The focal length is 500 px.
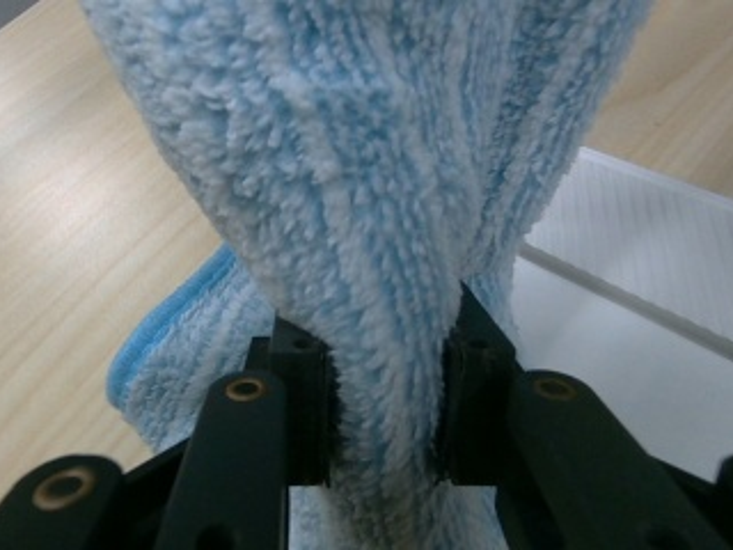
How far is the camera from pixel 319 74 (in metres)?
0.071

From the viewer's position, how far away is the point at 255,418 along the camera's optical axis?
0.210ft

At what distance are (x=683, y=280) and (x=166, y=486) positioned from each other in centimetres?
14.1

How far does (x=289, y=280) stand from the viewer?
3.10 inches

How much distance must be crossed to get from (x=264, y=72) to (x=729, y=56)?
0.686 feet

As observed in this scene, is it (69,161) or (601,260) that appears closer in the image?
(601,260)

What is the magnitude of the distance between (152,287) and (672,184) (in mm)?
179

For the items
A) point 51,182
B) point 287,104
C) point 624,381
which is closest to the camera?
point 287,104

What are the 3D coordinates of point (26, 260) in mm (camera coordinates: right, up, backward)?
(-147, 6, -203)

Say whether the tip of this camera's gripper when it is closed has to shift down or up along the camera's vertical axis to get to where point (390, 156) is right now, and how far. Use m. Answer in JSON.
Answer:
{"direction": "up", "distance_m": 0.026}

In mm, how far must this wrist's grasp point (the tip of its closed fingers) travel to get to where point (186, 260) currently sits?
105

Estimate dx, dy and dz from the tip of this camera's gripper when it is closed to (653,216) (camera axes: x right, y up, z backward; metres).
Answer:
(0.083, 0.025, -0.038)

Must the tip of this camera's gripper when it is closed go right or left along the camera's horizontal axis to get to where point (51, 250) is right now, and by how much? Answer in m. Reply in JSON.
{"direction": "left", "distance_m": 0.136}

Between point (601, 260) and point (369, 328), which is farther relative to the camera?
point (601, 260)

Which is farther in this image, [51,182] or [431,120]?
[51,182]

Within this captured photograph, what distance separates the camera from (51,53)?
28.2 cm

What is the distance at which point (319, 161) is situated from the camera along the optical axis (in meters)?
0.073

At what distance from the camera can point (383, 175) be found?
7.6cm

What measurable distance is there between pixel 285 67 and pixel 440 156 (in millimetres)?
28

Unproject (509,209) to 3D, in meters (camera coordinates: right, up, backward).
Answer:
(0.028, 0.013, -0.100)

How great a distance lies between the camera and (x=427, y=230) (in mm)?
81

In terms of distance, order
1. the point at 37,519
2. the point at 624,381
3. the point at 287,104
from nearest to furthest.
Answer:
the point at 37,519
the point at 287,104
the point at 624,381

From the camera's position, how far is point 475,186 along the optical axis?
3.51 inches

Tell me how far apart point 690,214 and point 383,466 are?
12.1cm

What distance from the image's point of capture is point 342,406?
0.082 meters

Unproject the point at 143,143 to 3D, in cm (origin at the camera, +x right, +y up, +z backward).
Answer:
(-10.6, 6.3, -22.8)

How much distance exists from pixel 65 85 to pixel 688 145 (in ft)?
0.975
